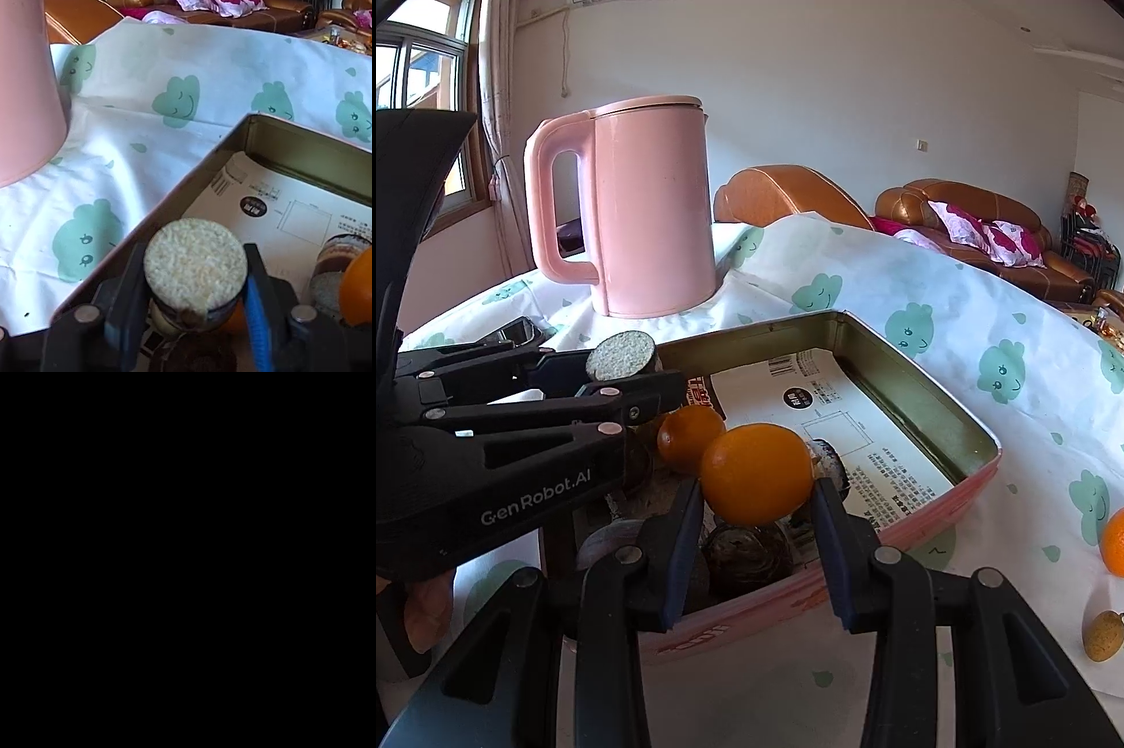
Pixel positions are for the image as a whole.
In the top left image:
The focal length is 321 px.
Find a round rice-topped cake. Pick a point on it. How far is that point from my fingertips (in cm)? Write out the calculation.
Where the fingertips would meet: pixel (195, 256), depth ≈ 13.1 cm
Round rice-topped cake: pixel (195, 271), depth ≈ 9.6 cm
Forward = object depth - fingertip depth = 9.6 - 13.1 = -3.5 cm
Right of the fingertips ≈ 0.0 cm
Down from the fingertips ≈ -0.4 cm
Distance = √(forward² + right² + down²) = √((-3.5)² + 0.0² + (-0.4)²) = 3.5 cm
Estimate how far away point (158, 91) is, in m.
0.309
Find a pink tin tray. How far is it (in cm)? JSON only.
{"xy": [340, 149], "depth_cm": 20.6}
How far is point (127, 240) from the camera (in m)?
0.131
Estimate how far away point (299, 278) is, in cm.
17.0
